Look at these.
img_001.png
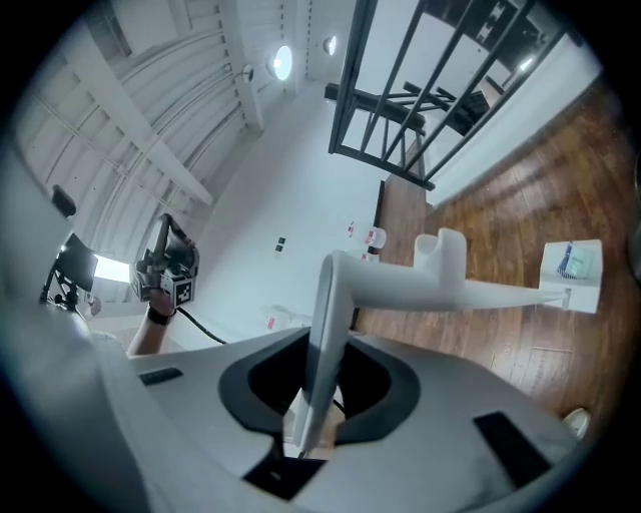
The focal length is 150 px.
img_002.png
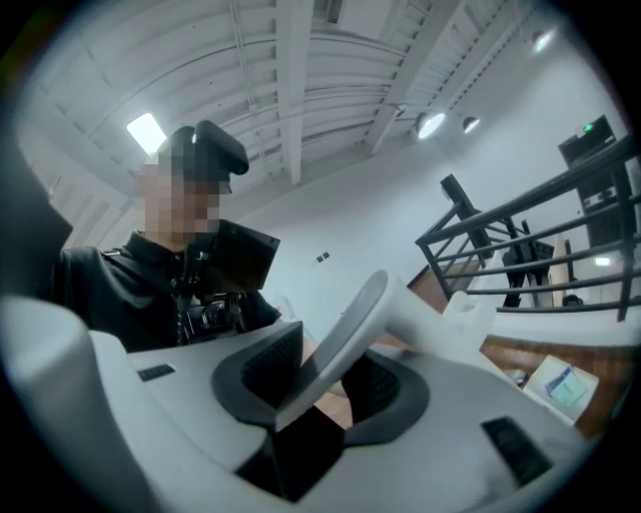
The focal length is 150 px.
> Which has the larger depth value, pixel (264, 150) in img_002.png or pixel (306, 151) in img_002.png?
pixel (306, 151) in img_002.png
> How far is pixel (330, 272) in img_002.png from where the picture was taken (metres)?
2.34m
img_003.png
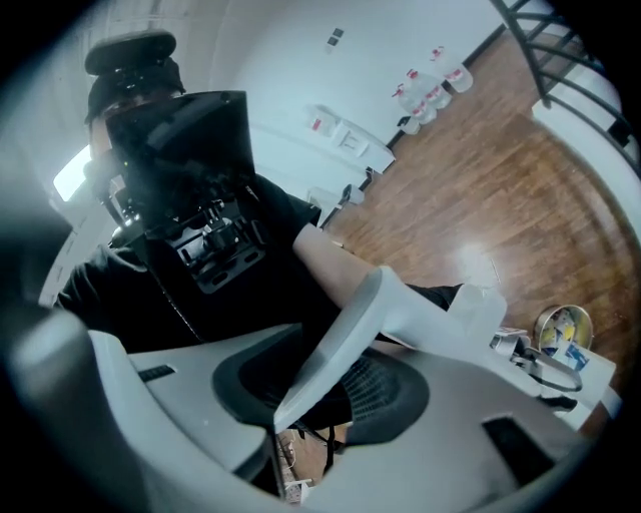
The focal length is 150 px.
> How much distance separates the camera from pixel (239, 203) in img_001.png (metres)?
2.11m
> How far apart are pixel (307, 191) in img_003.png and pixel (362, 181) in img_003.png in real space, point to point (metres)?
0.91m
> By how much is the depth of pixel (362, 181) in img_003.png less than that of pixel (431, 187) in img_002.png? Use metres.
0.68m
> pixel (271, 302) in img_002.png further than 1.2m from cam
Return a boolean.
true
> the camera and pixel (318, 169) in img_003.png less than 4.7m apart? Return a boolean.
true
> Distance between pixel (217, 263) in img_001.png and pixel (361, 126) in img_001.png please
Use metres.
3.79m
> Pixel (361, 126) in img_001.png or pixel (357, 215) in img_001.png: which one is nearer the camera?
pixel (357, 215) in img_001.png
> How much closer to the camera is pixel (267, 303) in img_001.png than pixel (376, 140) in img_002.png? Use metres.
0.55m
